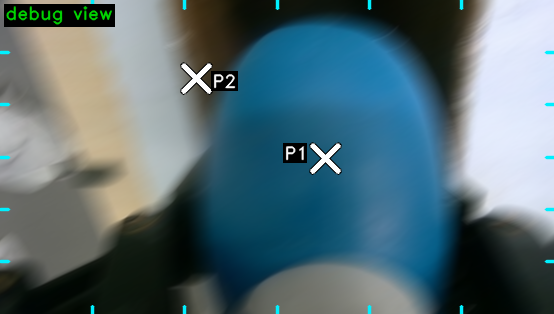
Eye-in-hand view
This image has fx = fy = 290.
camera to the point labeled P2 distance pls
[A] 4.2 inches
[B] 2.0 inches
[A]

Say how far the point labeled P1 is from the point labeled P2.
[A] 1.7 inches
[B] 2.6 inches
[B]

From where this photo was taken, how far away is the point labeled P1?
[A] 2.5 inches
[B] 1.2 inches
[A]

